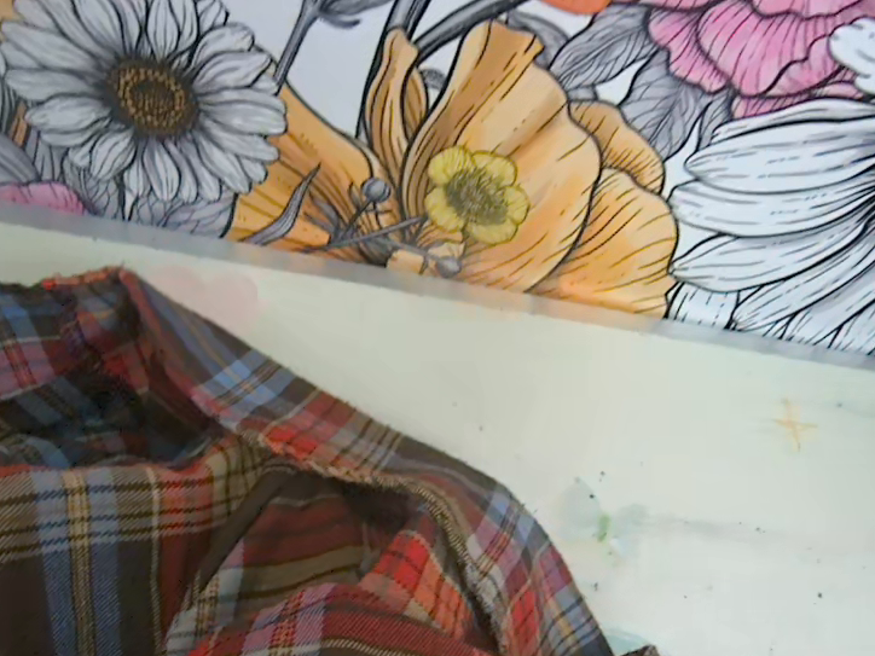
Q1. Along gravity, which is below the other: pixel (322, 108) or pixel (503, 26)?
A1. pixel (322, 108)

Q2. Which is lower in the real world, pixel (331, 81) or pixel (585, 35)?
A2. pixel (331, 81)

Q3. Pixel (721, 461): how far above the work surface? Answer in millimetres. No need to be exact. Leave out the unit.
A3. 0

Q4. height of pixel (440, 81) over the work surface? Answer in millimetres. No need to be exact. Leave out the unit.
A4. 99

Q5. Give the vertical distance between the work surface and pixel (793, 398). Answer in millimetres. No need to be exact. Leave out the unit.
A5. 0

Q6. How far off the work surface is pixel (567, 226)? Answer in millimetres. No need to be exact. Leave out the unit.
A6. 33

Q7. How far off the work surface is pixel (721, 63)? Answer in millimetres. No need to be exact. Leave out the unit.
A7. 141

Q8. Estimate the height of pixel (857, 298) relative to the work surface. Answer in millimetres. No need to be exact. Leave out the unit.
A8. 25

